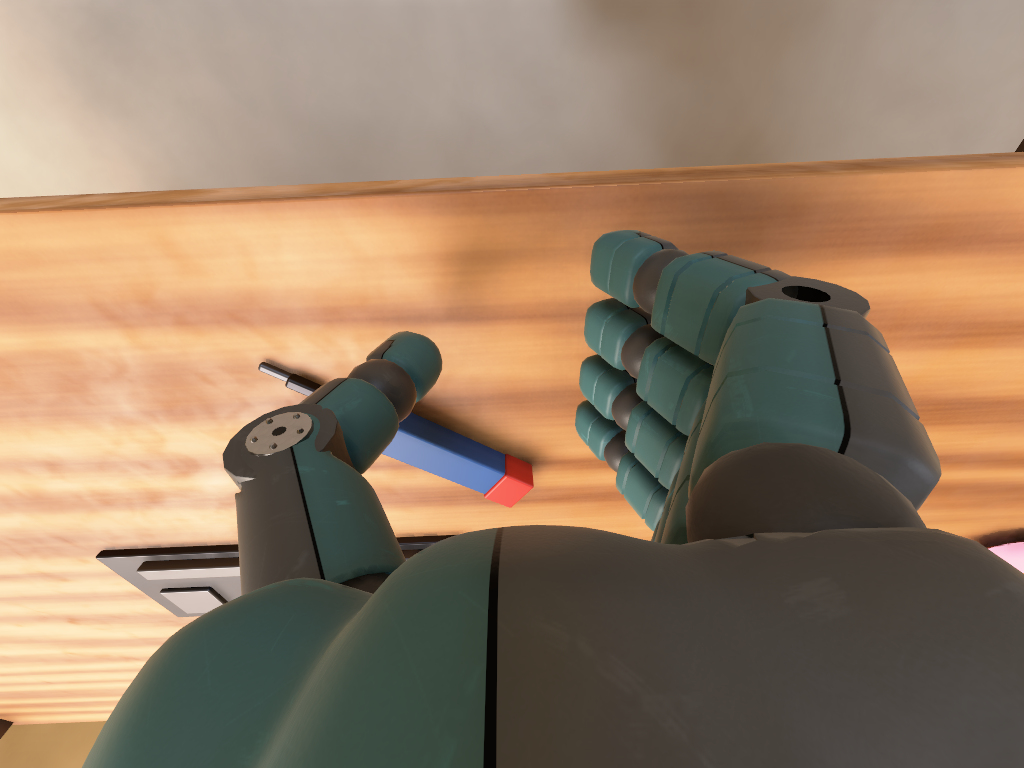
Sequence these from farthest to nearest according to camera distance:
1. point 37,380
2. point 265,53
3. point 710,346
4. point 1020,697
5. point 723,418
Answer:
point 265,53 > point 37,380 > point 710,346 > point 723,418 > point 1020,697

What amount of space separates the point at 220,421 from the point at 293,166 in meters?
0.834

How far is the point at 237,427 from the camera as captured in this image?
0.250 meters

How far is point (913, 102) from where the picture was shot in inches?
30.89

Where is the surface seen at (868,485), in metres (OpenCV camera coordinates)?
(0.043, 0.012, 0.044)

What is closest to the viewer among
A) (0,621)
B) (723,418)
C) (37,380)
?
(723,418)

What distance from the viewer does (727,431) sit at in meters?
0.056

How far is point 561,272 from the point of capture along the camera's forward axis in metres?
0.191

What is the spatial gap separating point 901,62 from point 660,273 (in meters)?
1.158

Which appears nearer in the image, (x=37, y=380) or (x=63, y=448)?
(x=37, y=380)

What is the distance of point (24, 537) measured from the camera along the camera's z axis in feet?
1.051

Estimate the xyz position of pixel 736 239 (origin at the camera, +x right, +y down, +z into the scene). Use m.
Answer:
(0.113, -0.072, 0.183)

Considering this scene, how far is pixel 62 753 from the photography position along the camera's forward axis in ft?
4.692

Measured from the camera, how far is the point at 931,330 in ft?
0.713

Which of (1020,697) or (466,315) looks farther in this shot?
(466,315)

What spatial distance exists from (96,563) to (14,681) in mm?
468

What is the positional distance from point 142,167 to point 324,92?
0.465 metres

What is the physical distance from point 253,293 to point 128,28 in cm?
98.8

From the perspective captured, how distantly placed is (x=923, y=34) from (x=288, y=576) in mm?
1300

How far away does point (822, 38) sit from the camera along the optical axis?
2.361 feet

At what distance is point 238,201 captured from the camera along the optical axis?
0.168 metres

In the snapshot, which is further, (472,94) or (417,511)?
(472,94)

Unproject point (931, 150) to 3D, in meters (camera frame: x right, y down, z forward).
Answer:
(0.966, -0.538, 0.839)
